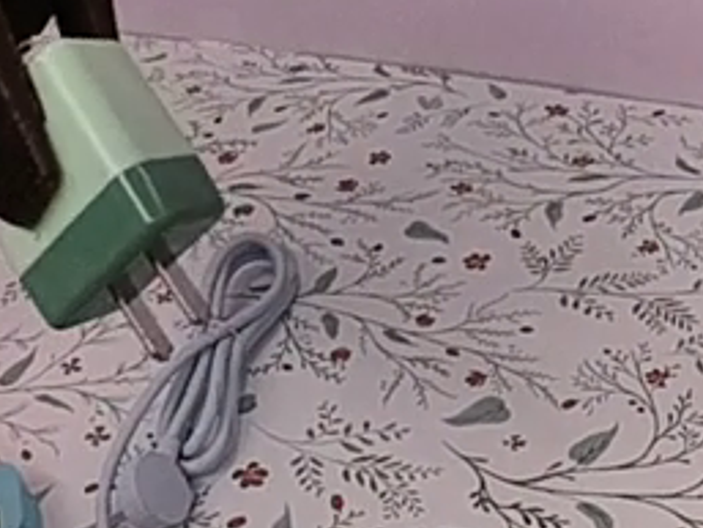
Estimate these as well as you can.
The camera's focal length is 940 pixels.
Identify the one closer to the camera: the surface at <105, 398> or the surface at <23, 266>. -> the surface at <23, 266>
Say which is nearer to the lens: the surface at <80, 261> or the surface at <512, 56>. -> the surface at <80, 261>
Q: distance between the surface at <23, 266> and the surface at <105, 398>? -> 0.356 meters
